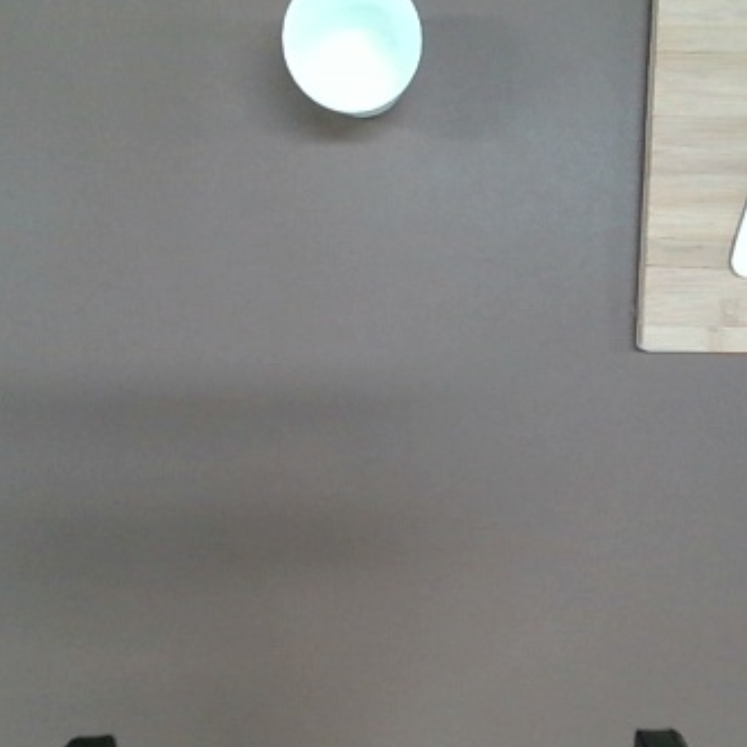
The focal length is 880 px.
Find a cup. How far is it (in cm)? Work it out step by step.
Pixel: (350, 21)
Opposite edges: (288, 6), (413, 69)
Size in pixels = sqrt((413 - 288)^2 + (69 - 6)^2) = 140 px
Physical size ≈ 7.6 cm
Depth = focal length * physical size / size in pixels = 880 * 7.6 / 140 = 47.8 cm
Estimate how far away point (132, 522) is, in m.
0.607
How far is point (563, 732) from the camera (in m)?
0.636
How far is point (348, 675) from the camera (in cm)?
62.8
